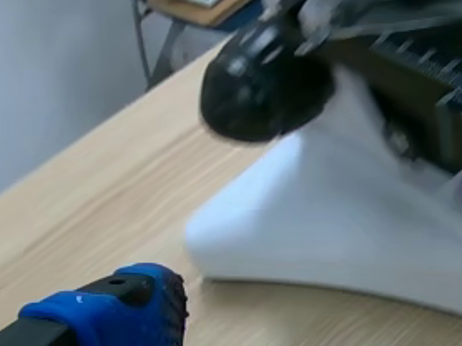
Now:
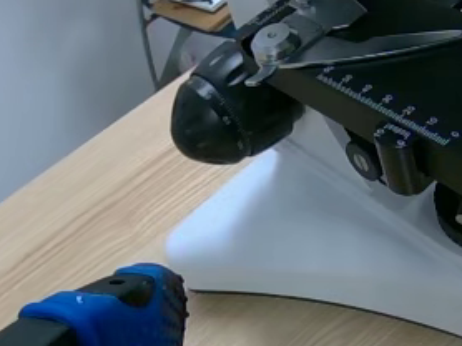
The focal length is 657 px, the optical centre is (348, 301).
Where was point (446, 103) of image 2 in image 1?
out of view
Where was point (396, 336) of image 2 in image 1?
[424, 325]
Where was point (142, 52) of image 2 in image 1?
[135, 48]
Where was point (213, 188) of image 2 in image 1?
[234, 173]
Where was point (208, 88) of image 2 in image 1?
[238, 66]
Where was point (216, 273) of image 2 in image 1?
[236, 260]
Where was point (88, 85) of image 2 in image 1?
[81, 80]
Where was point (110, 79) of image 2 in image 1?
[103, 74]
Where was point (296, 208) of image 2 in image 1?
[323, 193]
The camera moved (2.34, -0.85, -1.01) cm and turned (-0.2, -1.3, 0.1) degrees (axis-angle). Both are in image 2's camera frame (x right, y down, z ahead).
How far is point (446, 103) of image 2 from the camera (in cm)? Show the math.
Match in image 1: out of view, so can't triangulate
Depth by eye ≈ 20.4 cm
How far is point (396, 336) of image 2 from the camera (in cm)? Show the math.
Match in image 1: (424, 325)
Lens distortion: small
Without the rotation = (424, 325) rotated by (0.2, 1.3, -0.1) degrees = (439, 323)
Parallax in x = 439 − 396 = 43 px
Pixels from centre = 439 − 348 = 91 px
Depth = (focal length × move right − pixels from centre × move ahead) ÷ parallax = (657 × 2.34 − 91 × (-1.01)) ÷ 43 = (1537.38 − (-91.91)) ÷ 43 = 1629.29 ÷ 43 = 37.9 cm
